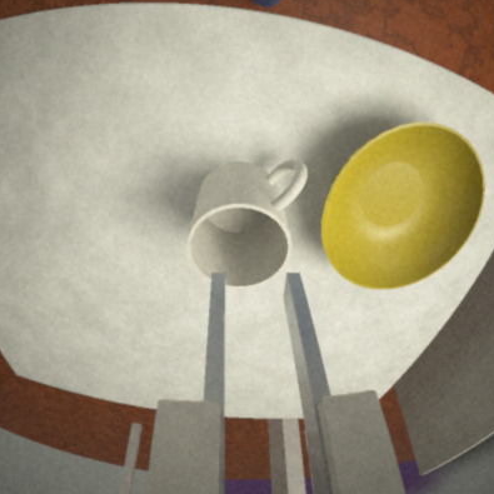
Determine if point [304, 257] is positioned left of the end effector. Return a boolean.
false
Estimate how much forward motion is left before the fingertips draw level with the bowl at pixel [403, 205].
0.182 m
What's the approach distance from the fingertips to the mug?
0.186 m
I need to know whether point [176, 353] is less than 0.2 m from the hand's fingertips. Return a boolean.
false
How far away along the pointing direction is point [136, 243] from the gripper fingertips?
0.192 m
